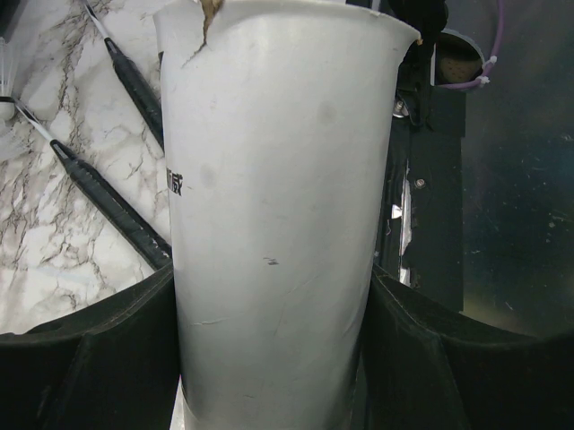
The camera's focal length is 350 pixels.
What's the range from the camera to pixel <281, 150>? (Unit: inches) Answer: That's 2.9 in.
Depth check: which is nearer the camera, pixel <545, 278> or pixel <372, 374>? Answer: Closer: pixel <372, 374>
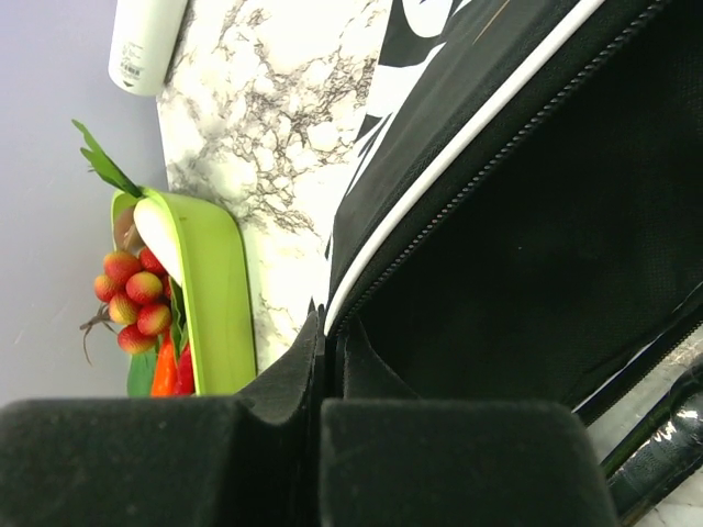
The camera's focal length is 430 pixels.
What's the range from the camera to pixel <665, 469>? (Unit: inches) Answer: That's 7.1 in.
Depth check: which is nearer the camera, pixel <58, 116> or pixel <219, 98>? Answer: Closer: pixel <219, 98>
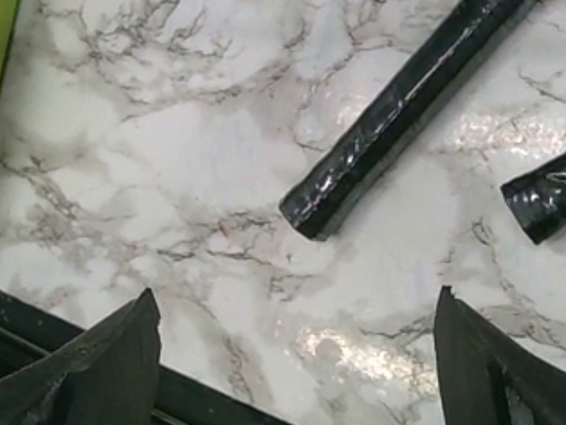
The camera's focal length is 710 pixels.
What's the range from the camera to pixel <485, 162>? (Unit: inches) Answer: That's 12.8 in.
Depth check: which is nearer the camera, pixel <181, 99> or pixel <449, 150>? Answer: Closer: pixel <449, 150>
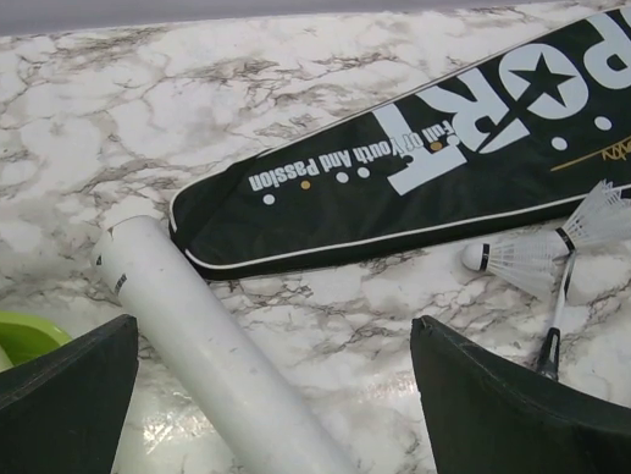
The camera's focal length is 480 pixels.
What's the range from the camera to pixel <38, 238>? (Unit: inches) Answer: That's 17.4 in.
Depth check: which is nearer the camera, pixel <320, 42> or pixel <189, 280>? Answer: Closer: pixel <189, 280>
